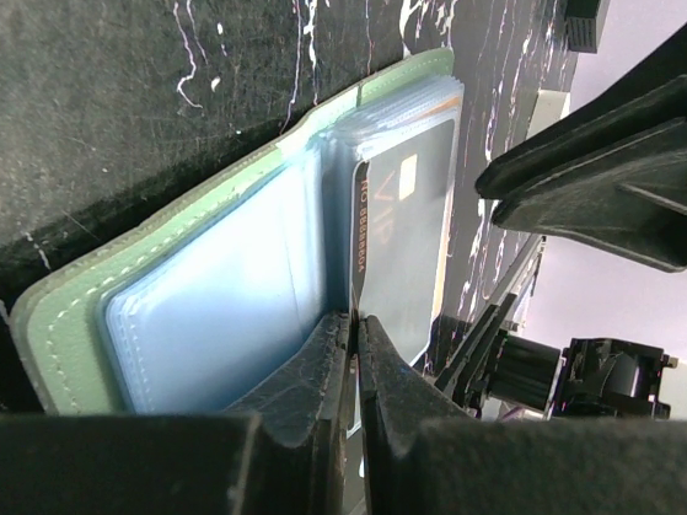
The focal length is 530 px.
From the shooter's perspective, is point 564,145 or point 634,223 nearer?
point 564,145

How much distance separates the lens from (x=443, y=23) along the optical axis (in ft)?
0.620

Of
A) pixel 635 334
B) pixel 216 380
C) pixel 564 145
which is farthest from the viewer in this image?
pixel 635 334

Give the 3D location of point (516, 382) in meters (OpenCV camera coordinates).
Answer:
(0.157, 0.114, 0.475)

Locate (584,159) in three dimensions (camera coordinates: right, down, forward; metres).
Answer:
(0.072, -0.029, 0.155)

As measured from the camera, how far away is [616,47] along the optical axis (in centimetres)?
60.3

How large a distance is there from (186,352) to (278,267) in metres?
0.029

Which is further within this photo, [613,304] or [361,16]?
[613,304]

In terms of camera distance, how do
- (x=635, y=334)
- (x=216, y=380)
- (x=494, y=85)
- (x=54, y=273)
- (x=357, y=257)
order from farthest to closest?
1. (x=635, y=334)
2. (x=494, y=85)
3. (x=357, y=257)
4. (x=216, y=380)
5. (x=54, y=273)

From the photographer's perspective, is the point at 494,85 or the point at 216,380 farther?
the point at 494,85

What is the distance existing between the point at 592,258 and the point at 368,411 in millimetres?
709

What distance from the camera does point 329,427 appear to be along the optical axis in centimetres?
7.6

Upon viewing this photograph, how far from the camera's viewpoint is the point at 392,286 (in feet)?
0.511

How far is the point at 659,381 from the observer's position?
41.9 cm

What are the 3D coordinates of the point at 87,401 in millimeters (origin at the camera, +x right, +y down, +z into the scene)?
(-36, 20, 76)

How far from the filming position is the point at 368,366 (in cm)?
9.9

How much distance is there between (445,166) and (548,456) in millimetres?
141

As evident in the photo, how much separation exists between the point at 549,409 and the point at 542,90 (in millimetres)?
271

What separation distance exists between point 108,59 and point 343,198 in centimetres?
6.0

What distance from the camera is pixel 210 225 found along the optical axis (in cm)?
9.1

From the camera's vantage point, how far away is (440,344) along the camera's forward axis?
31.5cm

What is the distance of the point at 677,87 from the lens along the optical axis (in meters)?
0.153

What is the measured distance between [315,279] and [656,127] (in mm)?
108
